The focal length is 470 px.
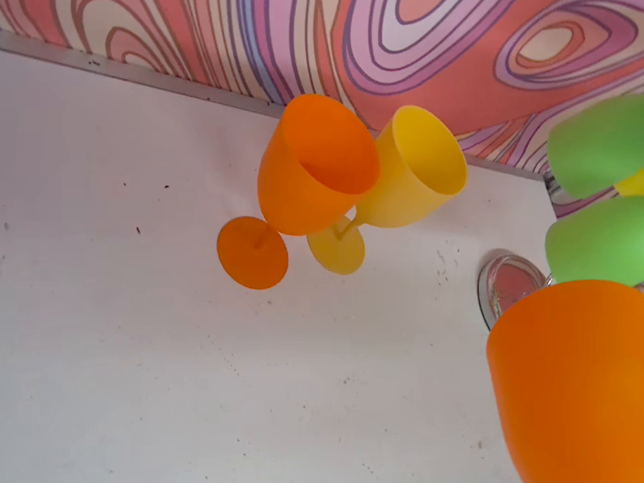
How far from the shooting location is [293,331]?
0.467 metres

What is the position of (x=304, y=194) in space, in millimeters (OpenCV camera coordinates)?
(-12, -30, 347)

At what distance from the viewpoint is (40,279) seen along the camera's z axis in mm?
379

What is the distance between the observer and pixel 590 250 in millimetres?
421

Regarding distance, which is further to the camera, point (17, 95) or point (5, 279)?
point (17, 95)

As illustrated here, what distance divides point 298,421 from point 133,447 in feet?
0.470

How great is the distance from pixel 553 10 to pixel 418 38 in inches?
6.37

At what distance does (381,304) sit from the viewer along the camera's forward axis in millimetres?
537

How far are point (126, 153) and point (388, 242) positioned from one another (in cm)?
30.3

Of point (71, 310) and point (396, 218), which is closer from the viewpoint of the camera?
point (71, 310)

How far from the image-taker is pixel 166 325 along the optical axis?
41.0 centimetres

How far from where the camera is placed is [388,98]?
2.146ft

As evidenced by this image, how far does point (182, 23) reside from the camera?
0.511 metres

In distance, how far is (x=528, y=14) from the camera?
57.9 centimetres

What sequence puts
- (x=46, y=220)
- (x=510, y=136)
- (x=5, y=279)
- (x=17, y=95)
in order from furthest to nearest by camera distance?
(x=510, y=136) > (x=17, y=95) > (x=46, y=220) > (x=5, y=279)

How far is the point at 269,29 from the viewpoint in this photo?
53.7cm

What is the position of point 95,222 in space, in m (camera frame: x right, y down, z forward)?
(-0.196, -0.013, 0.421)

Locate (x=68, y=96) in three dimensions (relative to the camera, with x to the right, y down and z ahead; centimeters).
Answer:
(-23.5, -12.3, 46.4)

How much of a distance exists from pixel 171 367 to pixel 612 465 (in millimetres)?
331

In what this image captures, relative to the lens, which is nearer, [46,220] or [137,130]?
[46,220]

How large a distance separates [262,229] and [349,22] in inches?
9.31

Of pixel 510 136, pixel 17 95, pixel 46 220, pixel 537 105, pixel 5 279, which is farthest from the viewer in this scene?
pixel 510 136

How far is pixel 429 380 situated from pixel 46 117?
45.3cm
